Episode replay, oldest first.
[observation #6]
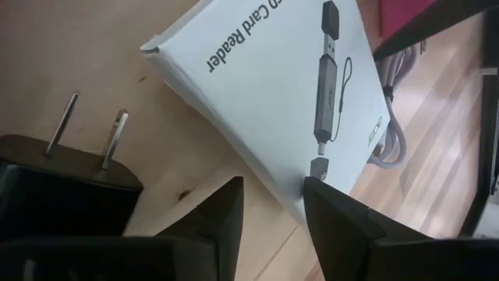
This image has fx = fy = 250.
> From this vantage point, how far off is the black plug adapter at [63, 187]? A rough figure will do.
5 centimetres
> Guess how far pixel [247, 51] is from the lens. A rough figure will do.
8 centimetres
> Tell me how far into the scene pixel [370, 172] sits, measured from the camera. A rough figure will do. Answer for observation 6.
21 centimetres
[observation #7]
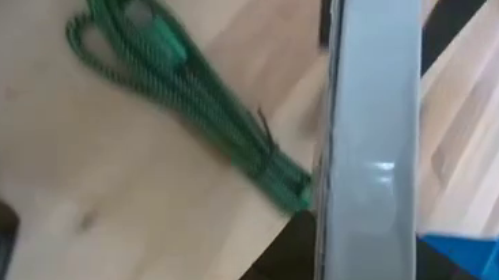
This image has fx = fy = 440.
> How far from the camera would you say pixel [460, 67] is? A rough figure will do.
31 centimetres
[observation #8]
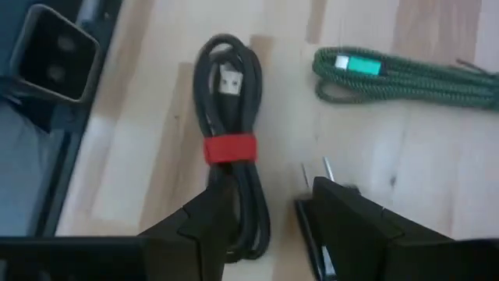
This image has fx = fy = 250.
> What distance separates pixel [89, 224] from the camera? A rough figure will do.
16 centimetres
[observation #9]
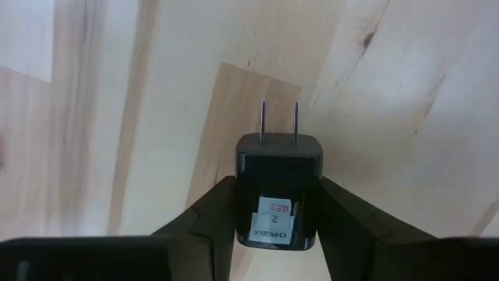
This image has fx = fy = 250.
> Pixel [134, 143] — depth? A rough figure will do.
13 centimetres
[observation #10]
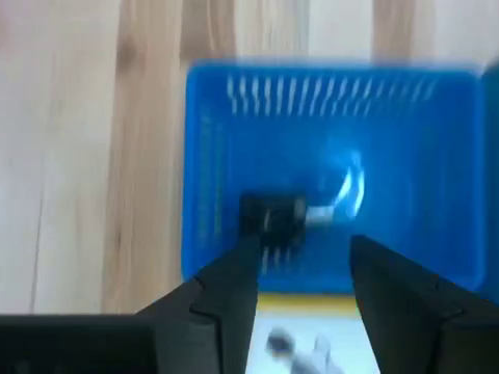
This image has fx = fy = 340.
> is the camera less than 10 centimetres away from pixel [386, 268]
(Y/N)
Y
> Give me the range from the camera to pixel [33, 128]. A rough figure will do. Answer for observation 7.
15 centimetres
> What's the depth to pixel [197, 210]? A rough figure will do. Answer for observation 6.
7 centimetres
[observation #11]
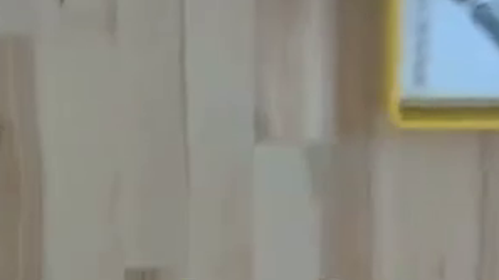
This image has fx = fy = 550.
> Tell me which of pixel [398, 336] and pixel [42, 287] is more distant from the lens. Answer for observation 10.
Pixel [42, 287]
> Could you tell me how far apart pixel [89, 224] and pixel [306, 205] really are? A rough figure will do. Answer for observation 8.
14 centimetres
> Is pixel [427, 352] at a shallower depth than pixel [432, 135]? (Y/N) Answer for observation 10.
Y
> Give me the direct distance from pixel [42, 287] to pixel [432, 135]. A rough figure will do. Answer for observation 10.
27 centimetres
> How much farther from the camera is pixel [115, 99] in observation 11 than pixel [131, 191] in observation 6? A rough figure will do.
29 centimetres
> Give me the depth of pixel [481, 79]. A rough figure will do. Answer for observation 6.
40 centimetres
